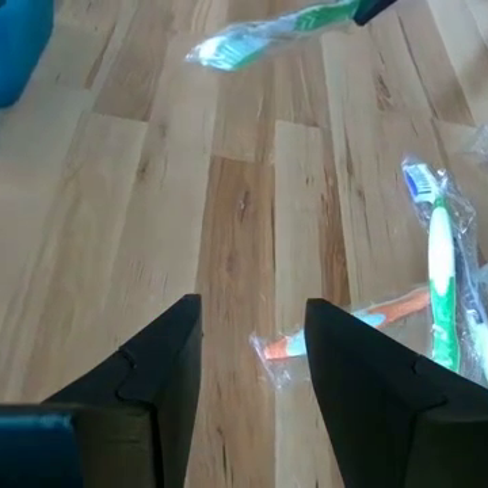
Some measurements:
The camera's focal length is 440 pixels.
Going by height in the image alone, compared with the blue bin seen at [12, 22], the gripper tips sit lower.
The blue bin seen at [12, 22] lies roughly 23.7 cm from the fingertips.
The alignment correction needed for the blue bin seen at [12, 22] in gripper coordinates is 12.6 cm left and 9.1 cm up.
